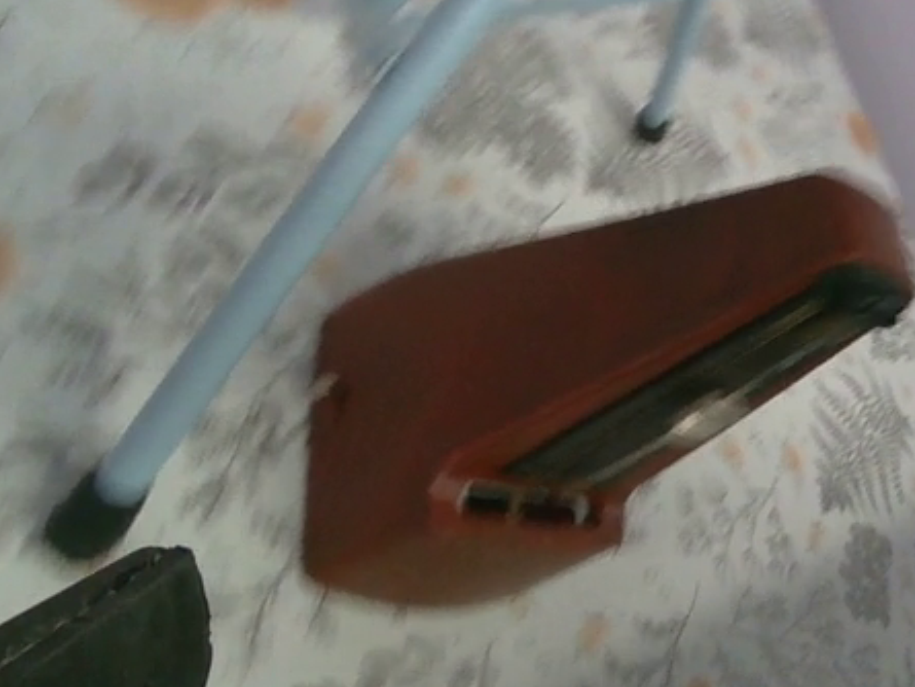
For alignment with the blue pole at (95, 515), what lateral step should the arm take? Answer in cm. Number only. Use signs: + is right. Answer: -13.5
pointing line of jaws within 4.4 cm of the metronome at (541, 360) Answer: No
How far away along the pointing direction is the blue pole at (95, 515) from the gripper fingertips? Answer in cm. Number only. Answer: 11.2
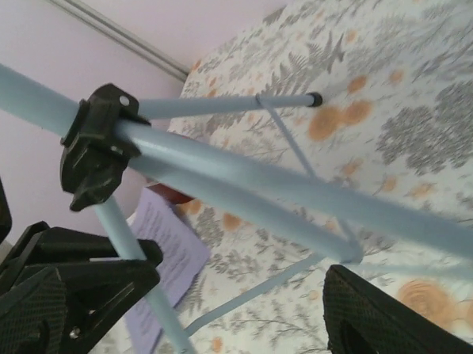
For alignment with the stand leg at (124, 241), what lateral step should the arm take? Answer in cm. Number only. Count right as positive. Answer: -4.1
How far away along the pointing direction is the stand leg at (124, 241) from the gripper fingertips? Answer in cm. Number only. Answer: 8.4
